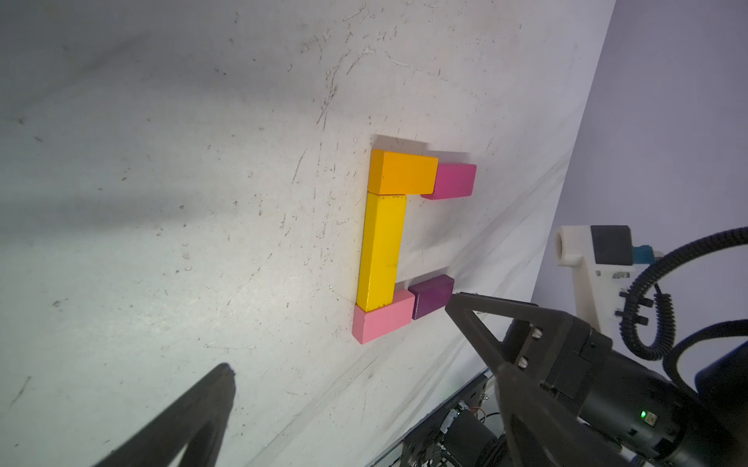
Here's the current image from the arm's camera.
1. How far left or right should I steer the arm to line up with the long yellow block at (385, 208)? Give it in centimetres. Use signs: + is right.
+1.3
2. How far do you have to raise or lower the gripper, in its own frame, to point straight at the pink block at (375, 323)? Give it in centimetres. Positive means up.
-8.1
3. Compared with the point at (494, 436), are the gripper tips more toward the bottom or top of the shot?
Top.
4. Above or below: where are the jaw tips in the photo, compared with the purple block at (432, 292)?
Below.
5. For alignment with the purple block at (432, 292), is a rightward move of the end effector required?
Yes.
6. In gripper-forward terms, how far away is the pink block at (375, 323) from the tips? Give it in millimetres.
105
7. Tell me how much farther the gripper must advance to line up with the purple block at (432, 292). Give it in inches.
5.9
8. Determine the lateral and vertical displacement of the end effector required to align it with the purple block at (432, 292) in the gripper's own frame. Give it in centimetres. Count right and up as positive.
+6.6, -8.7
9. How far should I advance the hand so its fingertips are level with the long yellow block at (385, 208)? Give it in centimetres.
12.0
